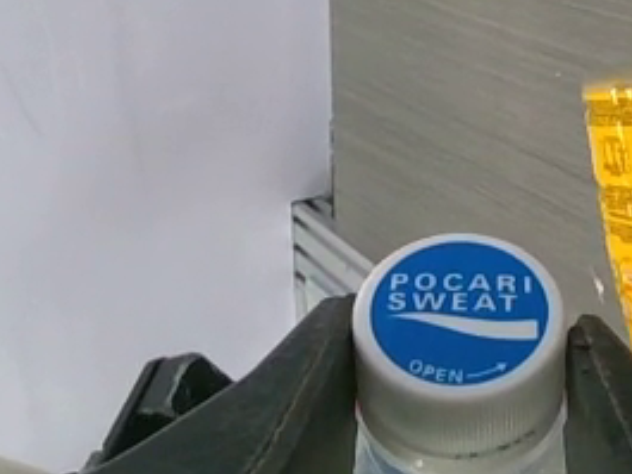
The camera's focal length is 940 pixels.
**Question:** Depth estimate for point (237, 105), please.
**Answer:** 82.6 centimeters

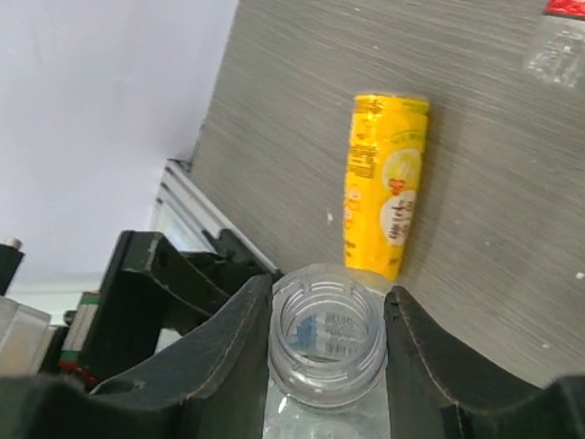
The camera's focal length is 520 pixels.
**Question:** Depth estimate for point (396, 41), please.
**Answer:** 51.2 centimeters

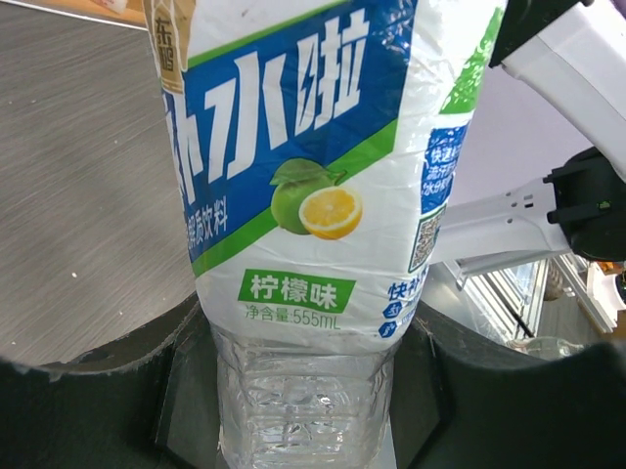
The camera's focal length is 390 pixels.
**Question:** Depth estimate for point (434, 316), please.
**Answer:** 10.1 centimeters

